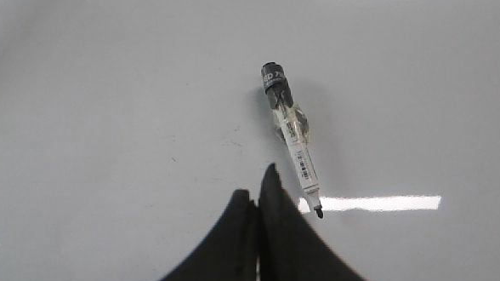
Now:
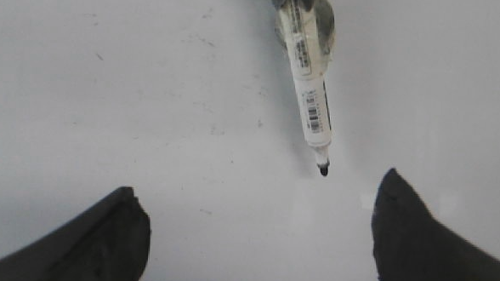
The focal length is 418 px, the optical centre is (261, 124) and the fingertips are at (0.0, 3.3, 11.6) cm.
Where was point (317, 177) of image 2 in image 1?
[316, 219]
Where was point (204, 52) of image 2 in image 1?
[235, 150]
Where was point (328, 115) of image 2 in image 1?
[314, 169]
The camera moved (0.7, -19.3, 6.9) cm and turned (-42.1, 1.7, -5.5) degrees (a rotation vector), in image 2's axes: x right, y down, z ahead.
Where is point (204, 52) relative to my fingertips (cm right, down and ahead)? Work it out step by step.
Match in image 1: (235, 150)
Lens distortion: small
With the camera's turn undone = (235, 150) rotated by (42.1, -1.7, 5.5) degrees = (228, -214)
Parallax in y = -214 - 52 = -266 px
Pixels from centre = -214 - 124 = -338 px
Depth = (focal length × move down - pixels from centre × move ahead) / parallax = (418 × (-19.3) - (-338) × 6.9) / (-266) = (-8067.4 - (-2332.2)) / (-266) = -5735.2 / (-266) = 21.6 cm
Right of the camera = (x - centre x) × depth / focal length = (204 - 261) × 21.6 / 418 = -2.9 cm
Down from the camera = (y - centre y) × depth / focal length = (52 - 124) × 21.6 / 418 = -3.7 cm
Offset = (right, down, depth) - fingertips = (-2.9, -3.7, 21.6) - (0.0, 3.3, 11.6) = (-2.9, -7.0, 10.0) cm
Between the fingers? no
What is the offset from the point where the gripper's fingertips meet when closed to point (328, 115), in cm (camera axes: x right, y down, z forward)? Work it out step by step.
Match in image 1: (314, 169)
Lens distortion: small
With the camera's turn undone = (314, 169) rotated by (42.1, -1.7, 5.5) degrees = (323, -172)
Parallax in y = -172 - 115 = -287 px
Pixels from centre = -172 - 124 = -296 px
Depth = (focal length × move down - pixels from centre × move ahead) / parallax = (418 × (-19.3) - (-296) × 6.9) / (-287) = (-8067.4 - (-2042.4)) / (-287) = -6025 / (-287) = 21.0 cm
Right of the camera = (x - centre x) × depth / focal length = (328 - 261) × 21.0 / 418 = 3.4 cm
Down from the camera = (y - centre y) × depth / focal length = (115 - 124) × 21.0 / 418 = -0.5 cm
Offset = (right, down, depth) - fingertips = (3.4, -0.5, 21.0) - (0.0, 3.3, 11.6) = (3.4, -3.8, 9.4) cm
Between the fingers? no
